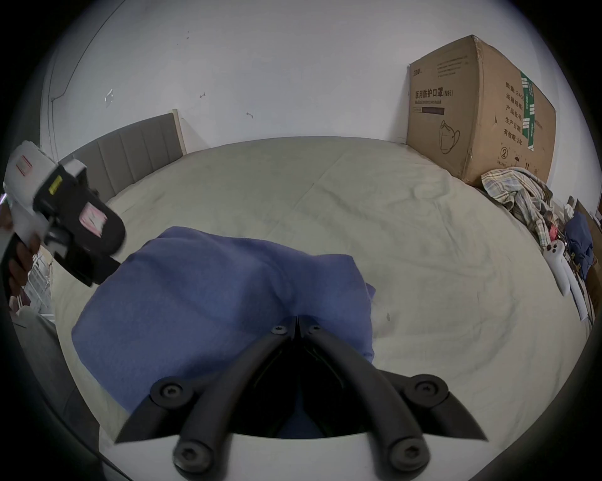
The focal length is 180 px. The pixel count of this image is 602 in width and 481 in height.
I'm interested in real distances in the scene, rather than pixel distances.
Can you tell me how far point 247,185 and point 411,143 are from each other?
35.41 inches

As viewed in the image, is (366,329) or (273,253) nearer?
(366,329)

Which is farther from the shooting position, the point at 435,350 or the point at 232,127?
the point at 232,127

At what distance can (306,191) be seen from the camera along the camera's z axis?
0.287m

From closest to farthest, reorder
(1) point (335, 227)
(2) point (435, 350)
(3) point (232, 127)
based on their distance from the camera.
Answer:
(2) point (435, 350), (1) point (335, 227), (3) point (232, 127)

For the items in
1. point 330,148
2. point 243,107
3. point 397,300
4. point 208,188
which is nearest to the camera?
point 397,300

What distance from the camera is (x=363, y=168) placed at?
1.231ft

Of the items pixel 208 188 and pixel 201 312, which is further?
pixel 208 188

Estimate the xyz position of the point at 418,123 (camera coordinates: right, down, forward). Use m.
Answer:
(0.569, -0.573, 0.620)

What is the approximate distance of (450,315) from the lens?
108mm

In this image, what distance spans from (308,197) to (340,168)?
0.557 ft

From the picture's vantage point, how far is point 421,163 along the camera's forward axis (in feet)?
1.505

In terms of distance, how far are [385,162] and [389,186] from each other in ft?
0.611

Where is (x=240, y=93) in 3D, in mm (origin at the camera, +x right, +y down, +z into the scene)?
(-362, -889, 788)

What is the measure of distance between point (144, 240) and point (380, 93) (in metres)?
1.143

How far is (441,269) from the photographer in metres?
0.145

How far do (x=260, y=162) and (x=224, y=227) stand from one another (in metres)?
0.317

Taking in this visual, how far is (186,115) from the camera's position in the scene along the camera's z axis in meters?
0.889

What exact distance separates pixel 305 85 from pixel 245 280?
1067mm

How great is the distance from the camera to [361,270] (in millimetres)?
156

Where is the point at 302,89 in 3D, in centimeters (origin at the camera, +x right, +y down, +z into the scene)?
(0.5, -83.6, 74.7)

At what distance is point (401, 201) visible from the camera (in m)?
0.250

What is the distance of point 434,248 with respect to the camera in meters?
0.168
